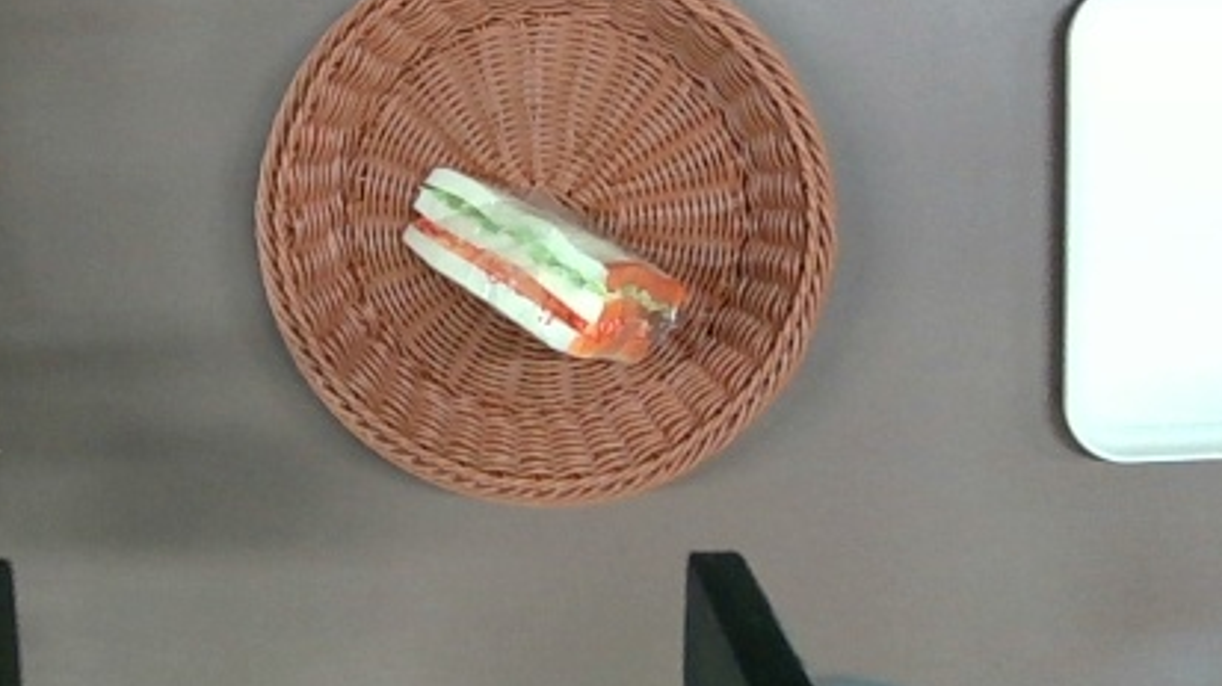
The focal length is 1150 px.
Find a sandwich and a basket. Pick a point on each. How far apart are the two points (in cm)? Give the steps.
Sandwich: pixel (539, 267), depth ≈ 53.4 cm
Basket: pixel (545, 45), depth ≈ 61.3 cm
Gap across the image ≈ 11.3 cm
Depth gap = 61.3 - 53.4 = 7.9 cm
Straight-line distance = sqrt(gap across the image^2 + depth gap^2) = sqrt(11.3^2 + 7.9^2) = 13.8 cm
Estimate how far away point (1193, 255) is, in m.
0.619
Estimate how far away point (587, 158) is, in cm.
61.9
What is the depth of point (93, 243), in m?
0.655
